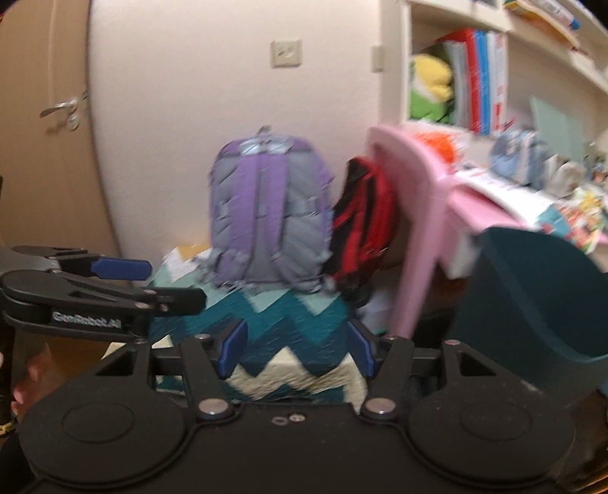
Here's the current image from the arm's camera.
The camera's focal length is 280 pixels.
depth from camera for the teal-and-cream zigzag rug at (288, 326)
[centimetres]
I'd estimate 67 cm.
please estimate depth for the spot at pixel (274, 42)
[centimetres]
Close to 66 cm.
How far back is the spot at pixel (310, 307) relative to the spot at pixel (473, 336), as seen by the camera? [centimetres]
Close to 44 cm.
